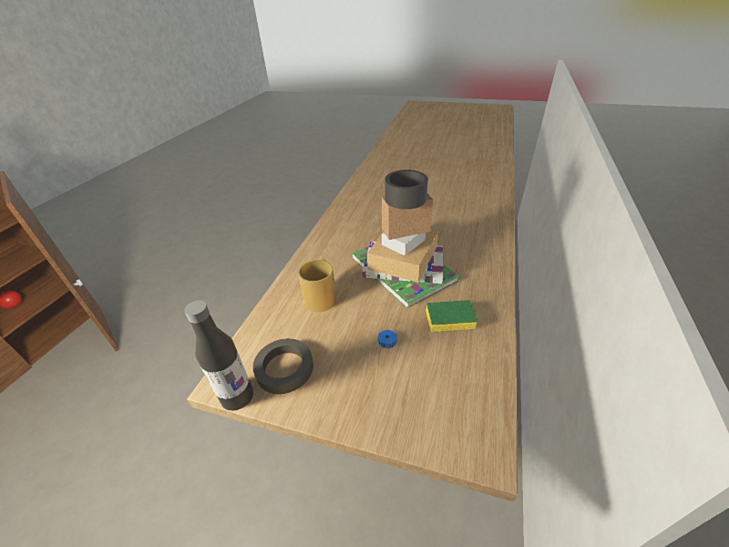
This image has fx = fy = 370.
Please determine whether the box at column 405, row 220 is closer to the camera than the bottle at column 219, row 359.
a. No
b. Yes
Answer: a. No
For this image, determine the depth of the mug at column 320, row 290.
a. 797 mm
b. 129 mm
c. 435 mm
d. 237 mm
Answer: a. 797 mm
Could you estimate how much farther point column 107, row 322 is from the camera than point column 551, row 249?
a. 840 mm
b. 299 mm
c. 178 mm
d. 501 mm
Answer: d. 501 mm
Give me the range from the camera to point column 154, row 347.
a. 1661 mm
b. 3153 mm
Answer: a. 1661 mm
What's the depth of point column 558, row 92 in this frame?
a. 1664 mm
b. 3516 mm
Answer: a. 1664 mm
